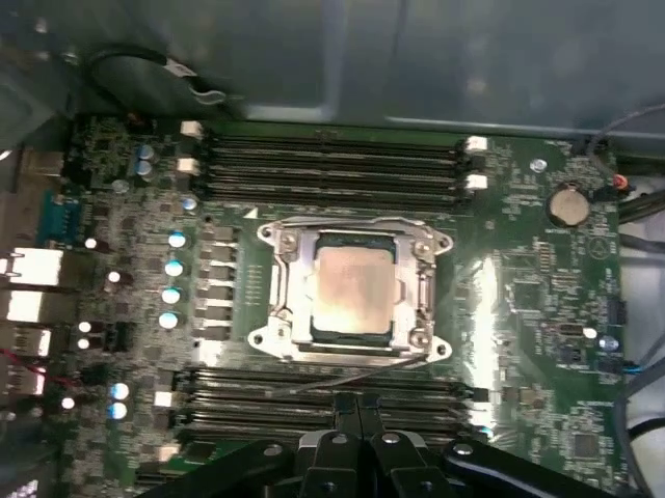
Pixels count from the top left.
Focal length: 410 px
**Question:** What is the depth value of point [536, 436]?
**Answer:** Approx. 20.6 cm.

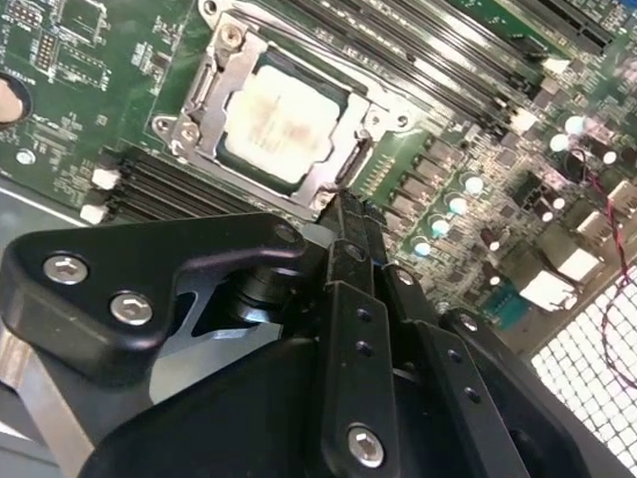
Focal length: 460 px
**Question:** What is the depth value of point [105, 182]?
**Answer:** Approx. 20.5 cm.

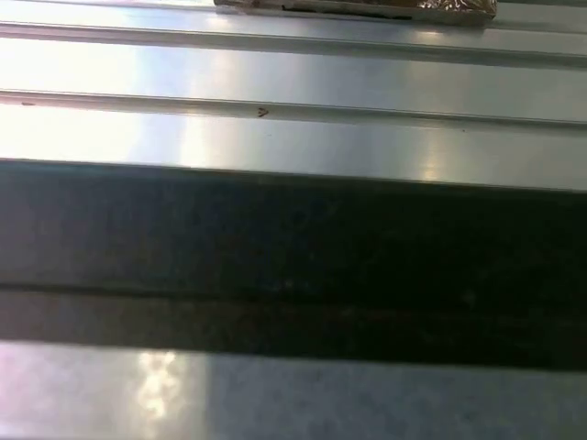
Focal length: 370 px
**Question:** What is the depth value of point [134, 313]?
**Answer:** Approx. 20.1 cm.

